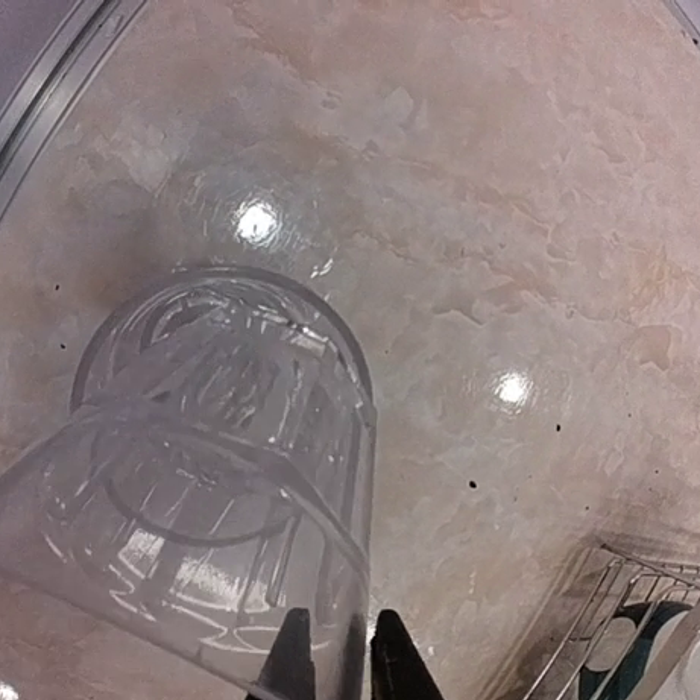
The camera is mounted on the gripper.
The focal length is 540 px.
1. Under 190 millimetres from my fingertips to the dish rack at pixel (615, 576)? Reply YES or NO.
NO
